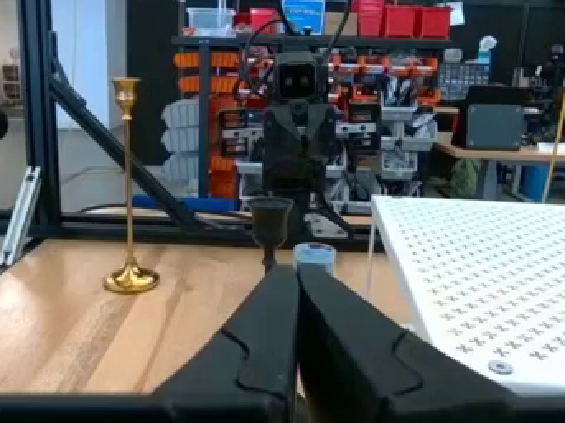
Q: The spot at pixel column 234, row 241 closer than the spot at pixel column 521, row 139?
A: yes
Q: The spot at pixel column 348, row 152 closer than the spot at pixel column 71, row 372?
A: no
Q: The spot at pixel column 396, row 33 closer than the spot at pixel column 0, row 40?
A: yes
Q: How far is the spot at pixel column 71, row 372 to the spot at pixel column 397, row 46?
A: 6.6 ft
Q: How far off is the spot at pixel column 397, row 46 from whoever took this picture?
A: 7.2 ft
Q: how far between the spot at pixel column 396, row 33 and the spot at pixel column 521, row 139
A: 2.3 ft
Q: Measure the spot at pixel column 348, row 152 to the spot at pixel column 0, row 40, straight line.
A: 11.7 ft
